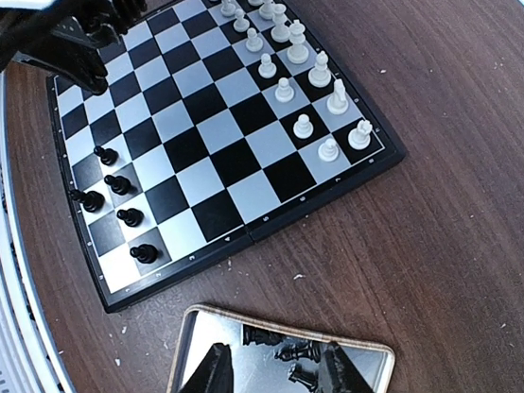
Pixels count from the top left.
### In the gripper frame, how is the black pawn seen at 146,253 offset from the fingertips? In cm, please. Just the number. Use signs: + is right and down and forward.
(-9.8, 5.6, 13.0)

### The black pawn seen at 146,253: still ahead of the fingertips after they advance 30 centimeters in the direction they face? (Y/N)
N

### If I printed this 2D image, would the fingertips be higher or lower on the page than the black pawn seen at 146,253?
lower

